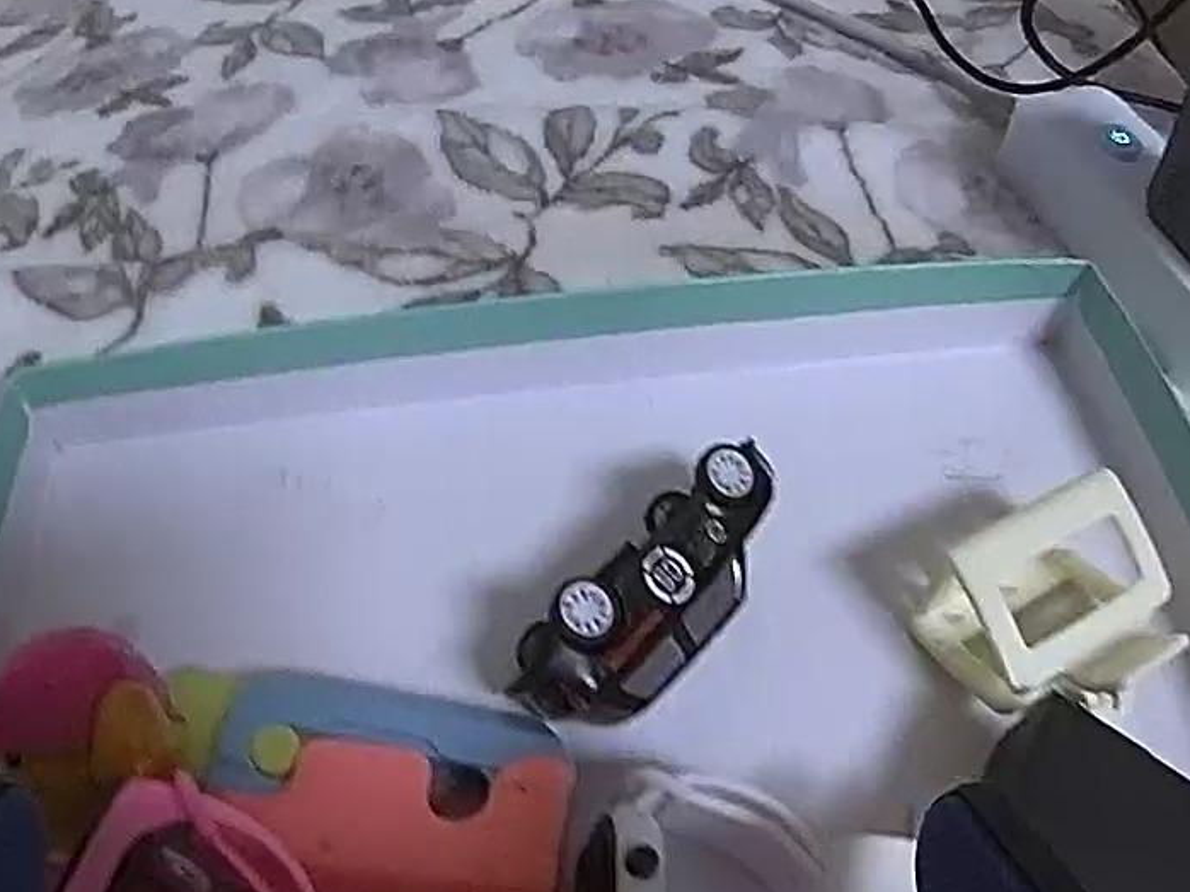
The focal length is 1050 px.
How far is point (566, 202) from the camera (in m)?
0.316
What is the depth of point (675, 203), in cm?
31.2
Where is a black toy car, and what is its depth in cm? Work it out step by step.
Location: (652, 590)
Opposite edges: (540, 713), (773, 480)
Span in the image = √((773 - 540)² + (713 - 480)²) = 330 px
Real span ≈ 6.7 cm
Distance = focal length × real span / span in the image = 1050 × 6.7 / 330 = 21.3 cm
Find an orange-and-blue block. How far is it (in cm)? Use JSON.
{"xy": [421, 812], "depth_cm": 18.5}
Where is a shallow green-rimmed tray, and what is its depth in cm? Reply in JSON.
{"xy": [285, 343], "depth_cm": 25.6}
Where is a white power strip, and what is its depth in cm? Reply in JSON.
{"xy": [1078, 139], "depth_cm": 28.1}
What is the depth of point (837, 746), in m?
0.206
